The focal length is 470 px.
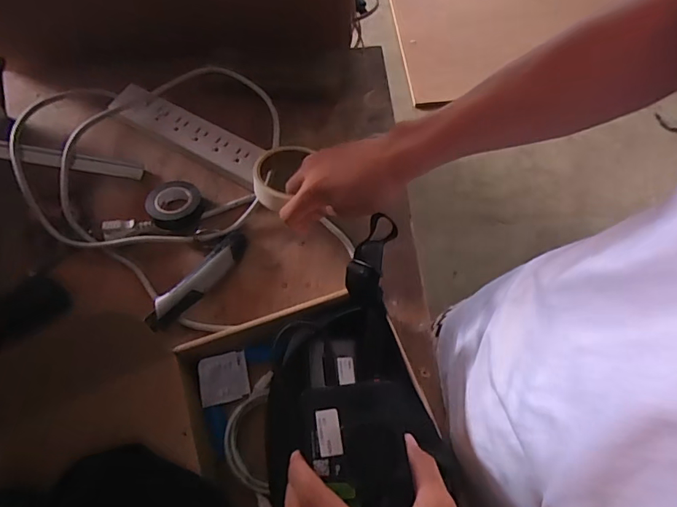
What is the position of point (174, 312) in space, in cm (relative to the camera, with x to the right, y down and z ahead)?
(-18.2, 6.5, 51.6)

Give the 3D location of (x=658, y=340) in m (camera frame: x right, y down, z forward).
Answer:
(0.160, 0.044, 0.233)

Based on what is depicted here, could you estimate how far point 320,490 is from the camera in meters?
0.31

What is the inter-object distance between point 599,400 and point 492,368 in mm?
140

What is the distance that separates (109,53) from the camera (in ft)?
2.31

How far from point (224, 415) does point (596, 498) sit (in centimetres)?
33.9

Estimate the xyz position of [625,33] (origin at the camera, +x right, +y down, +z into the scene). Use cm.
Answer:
(21.6, -16.6, 35.0)

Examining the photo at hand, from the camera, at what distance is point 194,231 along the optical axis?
1.830ft

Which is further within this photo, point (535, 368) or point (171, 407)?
point (171, 407)

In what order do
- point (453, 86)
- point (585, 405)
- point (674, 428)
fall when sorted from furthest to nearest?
point (453, 86) > point (585, 405) > point (674, 428)

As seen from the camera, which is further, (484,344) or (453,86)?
(453,86)

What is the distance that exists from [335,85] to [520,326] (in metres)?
0.43

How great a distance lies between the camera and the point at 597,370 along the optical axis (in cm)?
27.1

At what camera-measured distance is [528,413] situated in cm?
32.8

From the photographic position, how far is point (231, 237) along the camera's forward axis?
0.55m

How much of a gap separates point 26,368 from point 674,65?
24.09 inches

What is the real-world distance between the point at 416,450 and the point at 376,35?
1.93 metres

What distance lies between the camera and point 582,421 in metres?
0.27

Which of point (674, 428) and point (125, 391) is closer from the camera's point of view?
point (674, 428)

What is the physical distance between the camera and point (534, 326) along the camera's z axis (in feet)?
1.17

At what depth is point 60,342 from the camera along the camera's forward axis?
1.484 ft

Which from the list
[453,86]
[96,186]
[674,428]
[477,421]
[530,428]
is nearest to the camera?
[674,428]

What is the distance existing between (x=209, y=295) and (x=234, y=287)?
0.03m
